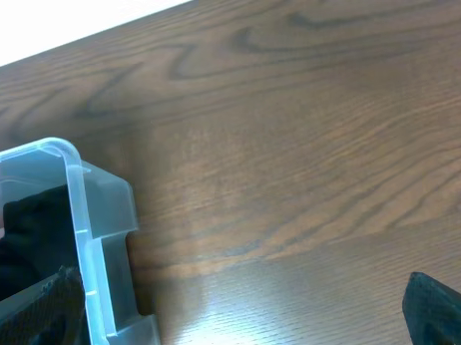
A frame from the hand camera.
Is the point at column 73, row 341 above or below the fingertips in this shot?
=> below
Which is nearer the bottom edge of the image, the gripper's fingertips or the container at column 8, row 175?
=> the gripper's fingertips
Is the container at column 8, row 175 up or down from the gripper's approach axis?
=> down
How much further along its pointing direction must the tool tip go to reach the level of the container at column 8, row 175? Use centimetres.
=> 21.5 cm
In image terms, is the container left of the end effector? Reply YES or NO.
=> YES
